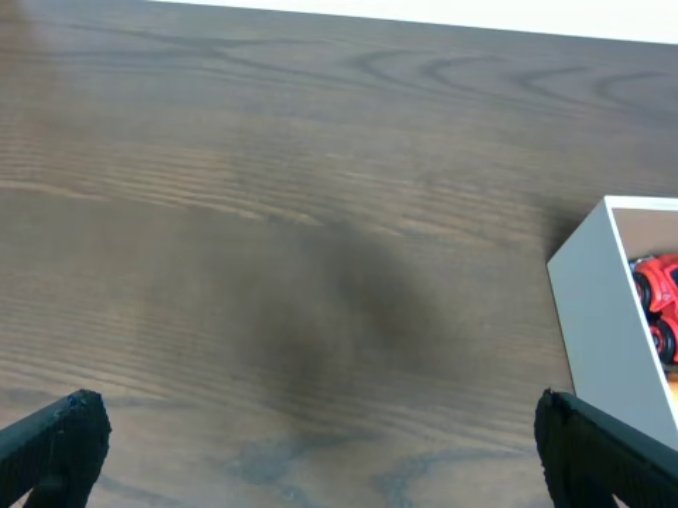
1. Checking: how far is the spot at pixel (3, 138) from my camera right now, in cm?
48.4cm
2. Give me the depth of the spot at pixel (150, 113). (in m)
0.511m
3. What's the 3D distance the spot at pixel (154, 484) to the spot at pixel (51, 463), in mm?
287mm
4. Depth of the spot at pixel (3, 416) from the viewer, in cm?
33.6cm
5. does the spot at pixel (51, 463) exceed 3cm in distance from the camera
yes
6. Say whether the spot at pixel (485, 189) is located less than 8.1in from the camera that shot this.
no
